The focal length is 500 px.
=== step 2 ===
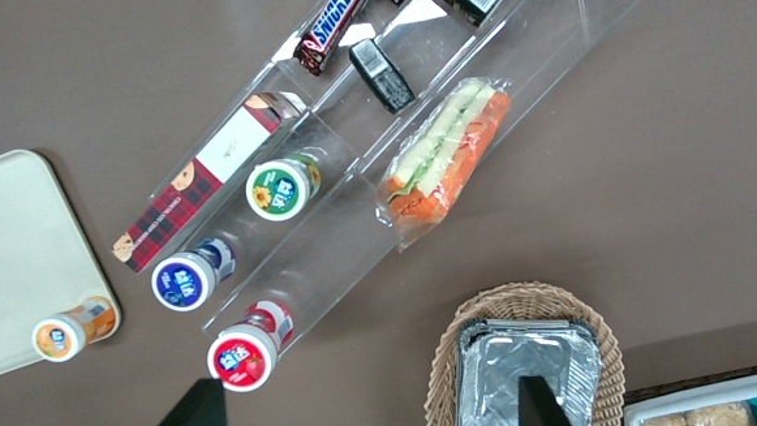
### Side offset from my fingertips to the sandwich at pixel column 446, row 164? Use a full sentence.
To line the gripper up with the sandwich at pixel column 446, row 164, it needs to move 3.7 cm right.

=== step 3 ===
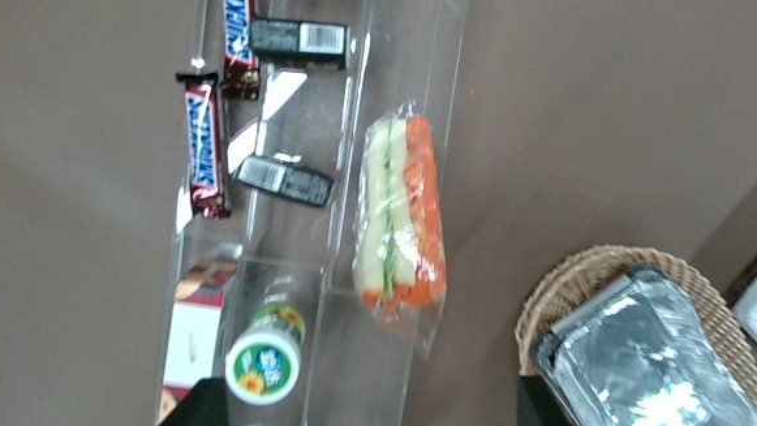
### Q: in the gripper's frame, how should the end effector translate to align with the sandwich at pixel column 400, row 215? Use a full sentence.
You point straight at the sandwich at pixel column 400, row 215 after moving 0.4 cm right and 2.8 cm up.

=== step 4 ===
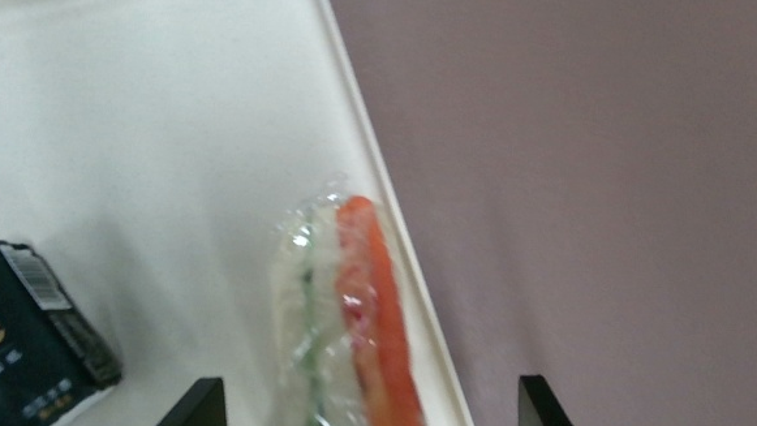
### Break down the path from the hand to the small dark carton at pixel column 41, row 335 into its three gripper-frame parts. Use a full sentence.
Reaching the small dark carton at pixel column 41, row 335 means the fingers travel 12.9 cm left, 0.1 cm up and 3.2 cm forward.

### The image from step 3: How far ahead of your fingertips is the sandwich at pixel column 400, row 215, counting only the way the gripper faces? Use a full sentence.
The sandwich at pixel column 400, row 215 lies ahead of the gripper tips, along the gripper axis, by 17.0 cm.

